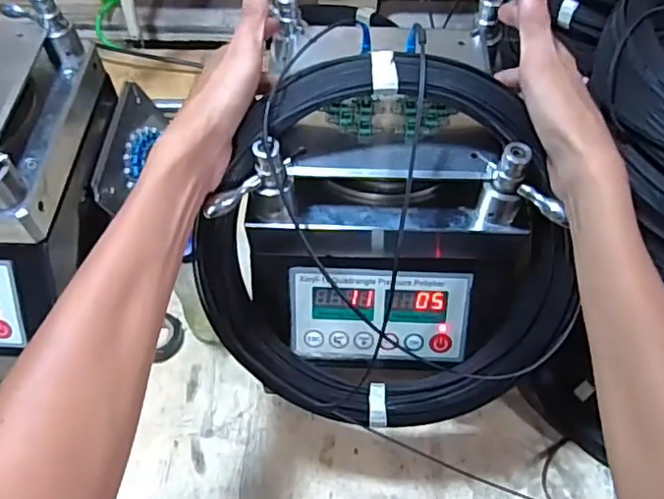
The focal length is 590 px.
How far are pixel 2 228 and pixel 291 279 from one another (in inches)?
9.32

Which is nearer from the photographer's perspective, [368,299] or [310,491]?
[368,299]

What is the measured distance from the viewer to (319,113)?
0.461 m

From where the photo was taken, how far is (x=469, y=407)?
47.8 cm

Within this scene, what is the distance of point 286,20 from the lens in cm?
52.0

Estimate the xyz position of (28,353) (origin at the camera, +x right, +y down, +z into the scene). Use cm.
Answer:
(-15.6, 5.3, 30.2)

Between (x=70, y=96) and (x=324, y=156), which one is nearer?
(x=324, y=156)

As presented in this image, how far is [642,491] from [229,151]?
324 mm

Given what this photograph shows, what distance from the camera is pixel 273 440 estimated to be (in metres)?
0.597

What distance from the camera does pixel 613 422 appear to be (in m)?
0.333

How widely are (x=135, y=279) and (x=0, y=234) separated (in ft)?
0.704

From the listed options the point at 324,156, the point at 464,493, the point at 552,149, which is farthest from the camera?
the point at 464,493

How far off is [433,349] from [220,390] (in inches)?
9.62

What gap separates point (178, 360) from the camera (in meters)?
0.651

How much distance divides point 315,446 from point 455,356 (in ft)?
0.588

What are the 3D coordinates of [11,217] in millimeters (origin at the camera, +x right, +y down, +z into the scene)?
(-256, -25, 468)

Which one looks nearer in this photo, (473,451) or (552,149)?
(552,149)

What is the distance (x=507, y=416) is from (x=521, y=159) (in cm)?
31.6

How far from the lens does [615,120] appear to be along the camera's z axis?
42.5 centimetres

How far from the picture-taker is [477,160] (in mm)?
435

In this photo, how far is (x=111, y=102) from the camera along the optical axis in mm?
630

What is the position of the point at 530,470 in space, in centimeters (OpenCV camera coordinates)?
(19.7, 21.8, 58.0)

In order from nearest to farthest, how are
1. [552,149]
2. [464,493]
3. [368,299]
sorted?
[552,149], [368,299], [464,493]
